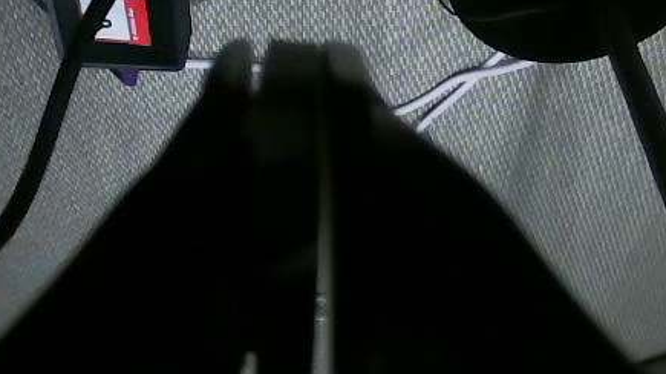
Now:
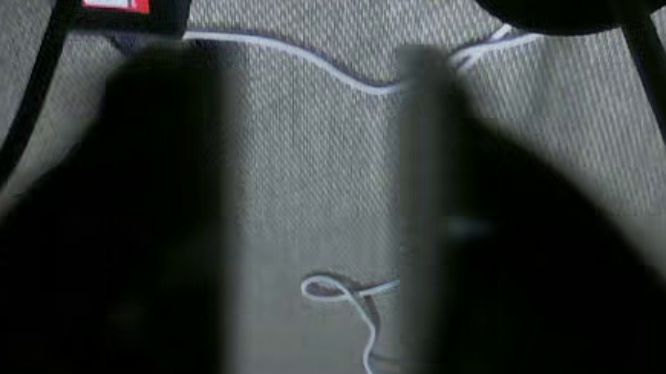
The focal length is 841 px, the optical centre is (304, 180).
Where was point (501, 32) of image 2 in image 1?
[495, 59]
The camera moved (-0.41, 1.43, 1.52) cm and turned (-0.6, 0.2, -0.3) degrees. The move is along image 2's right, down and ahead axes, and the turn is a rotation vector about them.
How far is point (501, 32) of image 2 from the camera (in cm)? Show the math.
In image 1: (495, 59)
Lens distortion: small
Without the rotation = (495, 59) rotated by (0.6, -0.2, 0.3) degrees = (493, 51)
Shift in y = 51 - 32 = 19 px
Pixels from centre = 51 - 180 = -129 px
Depth = (focal length * move down - pixels from centre * move ahead) / shift = (841 * 1.43 - (-129) * 1.52) / 19 = (1202.63 - (-196.08)) / 19 = 1398.71 / 19 = 73.6 cm
